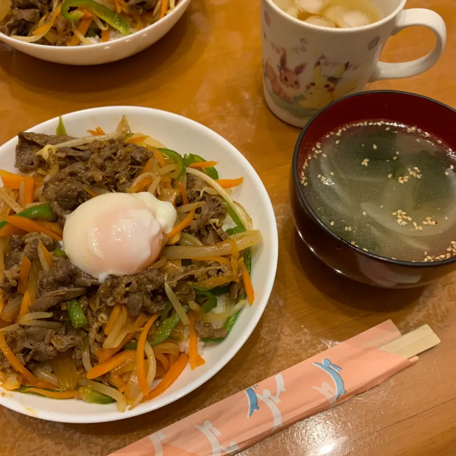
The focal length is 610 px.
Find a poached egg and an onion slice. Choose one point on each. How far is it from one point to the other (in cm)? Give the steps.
Poached egg: pixel (117, 232), depth ≈ 35.7 cm
Onion slice: pixel (213, 249), depth ≈ 37.6 cm
Difference across the image ≈ 5.6 cm
Depth difference = 37.6 − 35.7 = 1.9 cm
Distance = √(difference across the image² + depth difference²) = √(5.6² + 1.9²) = 5.9 cm
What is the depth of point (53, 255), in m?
0.367
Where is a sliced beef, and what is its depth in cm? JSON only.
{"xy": [133, 290], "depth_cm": 35.6}
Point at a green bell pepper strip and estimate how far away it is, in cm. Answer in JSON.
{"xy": [243, 296], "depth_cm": 38.3}
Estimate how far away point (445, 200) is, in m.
0.385
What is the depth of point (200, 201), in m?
0.404
